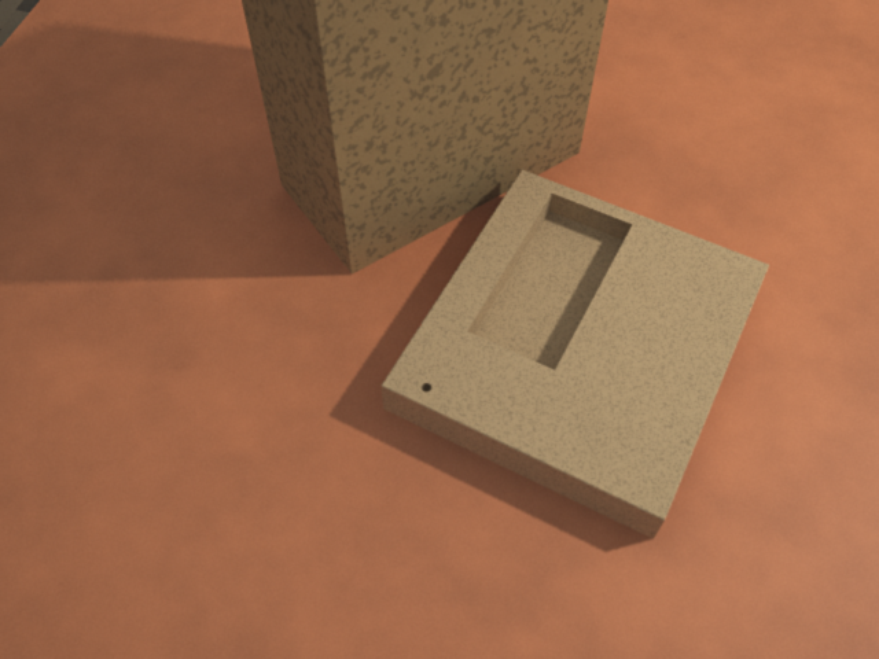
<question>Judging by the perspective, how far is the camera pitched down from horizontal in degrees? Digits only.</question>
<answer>57</answer>
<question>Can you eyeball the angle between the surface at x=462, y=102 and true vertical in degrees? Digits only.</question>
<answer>0</answer>
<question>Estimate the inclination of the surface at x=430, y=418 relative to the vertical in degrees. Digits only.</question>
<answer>1</answer>
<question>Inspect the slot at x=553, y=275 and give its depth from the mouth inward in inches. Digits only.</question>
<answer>0.6</answer>
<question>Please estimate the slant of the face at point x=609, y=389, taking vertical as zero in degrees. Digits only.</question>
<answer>90</answer>
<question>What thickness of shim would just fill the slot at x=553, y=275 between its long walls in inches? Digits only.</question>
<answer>1.9</answer>
